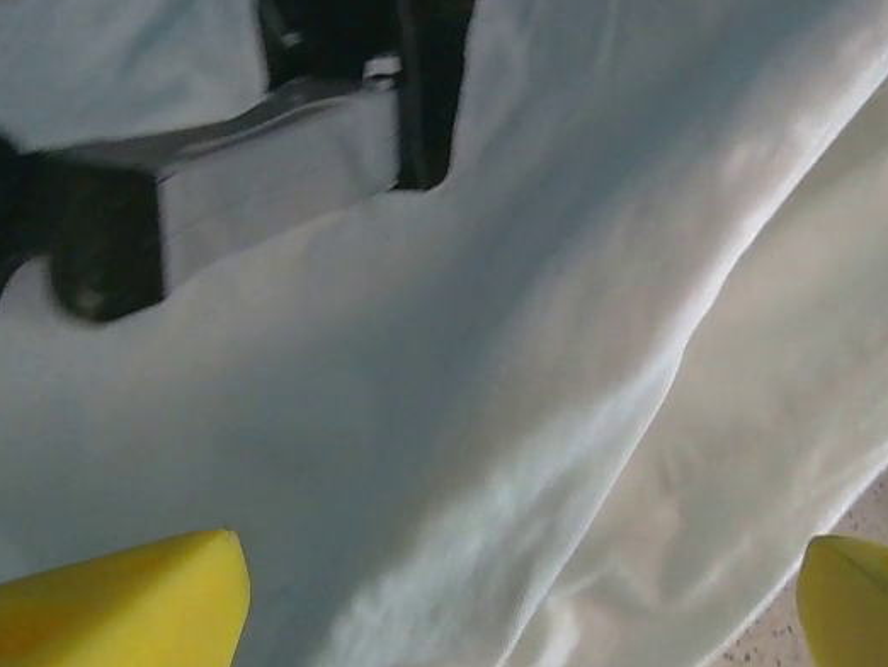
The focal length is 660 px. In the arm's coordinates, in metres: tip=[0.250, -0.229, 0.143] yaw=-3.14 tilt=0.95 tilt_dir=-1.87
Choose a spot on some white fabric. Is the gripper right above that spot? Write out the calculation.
White fabric: pixel (521, 424)
Spot straight below the gripper: (417, 585)
Error right in the image ≈ 0.012 m
Error up in the image ≈ 0.029 m
Image right, in the arm's axes = (cos(yaw), sin(yaw)) = (cos(-3.14), sin(-3.14)) = (-1.000, -0.002)
Image up, in the arm's axes = (-sin(yaw), cos(yaw)) = (0.002, -1.000)
Move = error right · image right + error up · image up = 0.012 · (-1.000, -0.002) + 0.029 · (0.002, -1.000) = (-0.012, -0.029) m
Target = tip + move = (0.250, -0.229) + (-0.012, -0.029) = (0.238, -0.258) m
Distance to move = √((-0.012)² + (-0.029)²) = 0.031 m
Lined up (within 0.02 m)? 0.031 ≥ 0.02, so no
